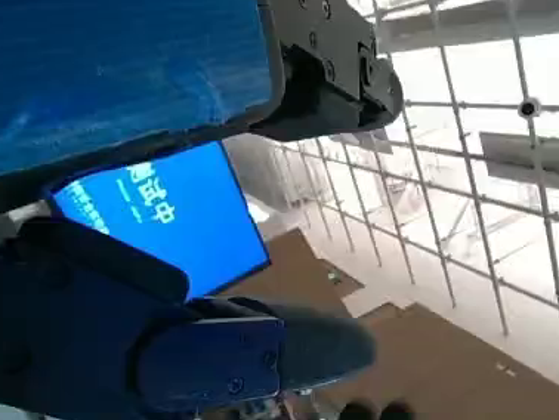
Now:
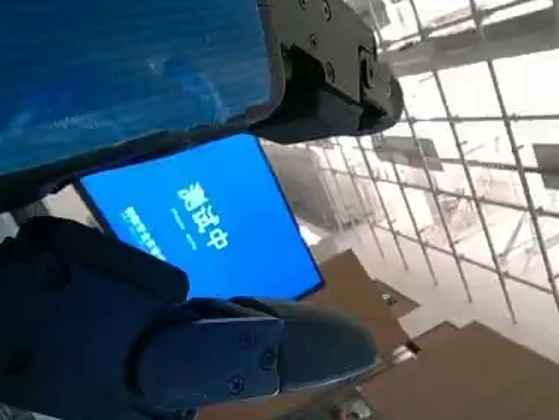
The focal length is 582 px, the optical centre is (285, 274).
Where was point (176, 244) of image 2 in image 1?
[121, 217]
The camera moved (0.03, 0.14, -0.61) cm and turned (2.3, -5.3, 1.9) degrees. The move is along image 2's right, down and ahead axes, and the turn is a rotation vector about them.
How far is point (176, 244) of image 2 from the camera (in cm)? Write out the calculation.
In image 1: (121, 217)
Lens distortion: small
Without the rotation = (121, 217) rotated by (-2.3, 5.3, -1.9) degrees = (177, 246)
Parallax in y = 246 - 244 = 2 px, too small to triangulate
Depth by eye ≈ 107.4 cm
